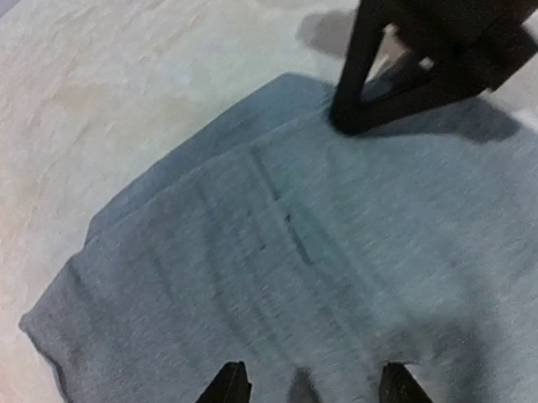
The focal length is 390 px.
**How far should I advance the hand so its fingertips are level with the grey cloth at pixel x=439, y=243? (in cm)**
That'd be 7.2 centimetres.

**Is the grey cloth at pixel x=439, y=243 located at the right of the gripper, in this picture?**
Yep

